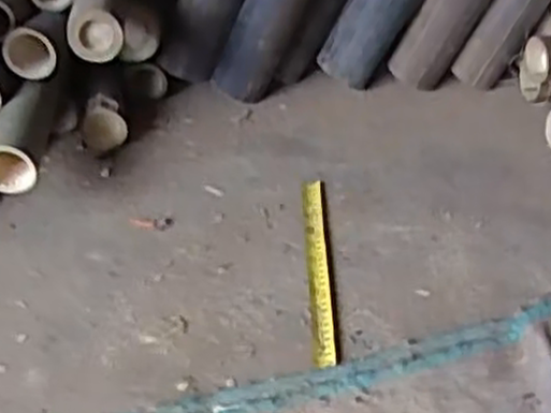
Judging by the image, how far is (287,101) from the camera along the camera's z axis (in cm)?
111.7

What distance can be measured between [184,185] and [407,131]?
300 millimetres

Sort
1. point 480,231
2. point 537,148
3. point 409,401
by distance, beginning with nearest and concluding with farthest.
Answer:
point 409,401 < point 480,231 < point 537,148

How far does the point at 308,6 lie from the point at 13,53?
36.4 cm

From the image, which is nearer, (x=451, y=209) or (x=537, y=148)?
(x=451, y=209)

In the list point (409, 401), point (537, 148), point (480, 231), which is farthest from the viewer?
point (537, 148)

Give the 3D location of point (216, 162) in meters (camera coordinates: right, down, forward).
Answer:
(-0.068, -0.051, 1.011)

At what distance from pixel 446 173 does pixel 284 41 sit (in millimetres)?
272

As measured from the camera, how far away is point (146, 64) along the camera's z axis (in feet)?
3.592

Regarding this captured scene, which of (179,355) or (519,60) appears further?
(519,60)

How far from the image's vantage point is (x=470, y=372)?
2.408ft

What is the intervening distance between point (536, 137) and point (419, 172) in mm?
180

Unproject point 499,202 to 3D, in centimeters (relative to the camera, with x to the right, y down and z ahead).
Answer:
(25.7, -0.6, 95.3)

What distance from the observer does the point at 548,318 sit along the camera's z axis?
774mm

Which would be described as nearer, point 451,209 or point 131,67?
point 451,209

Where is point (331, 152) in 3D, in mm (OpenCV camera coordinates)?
(67, -64, 1021)

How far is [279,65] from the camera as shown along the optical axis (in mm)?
1135

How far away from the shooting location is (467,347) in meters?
0.760

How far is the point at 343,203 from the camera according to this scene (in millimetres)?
953

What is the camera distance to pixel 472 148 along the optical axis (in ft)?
3.451

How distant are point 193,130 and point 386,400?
47.7 cm

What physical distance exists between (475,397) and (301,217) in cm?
30.8

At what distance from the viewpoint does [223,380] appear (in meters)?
0.733
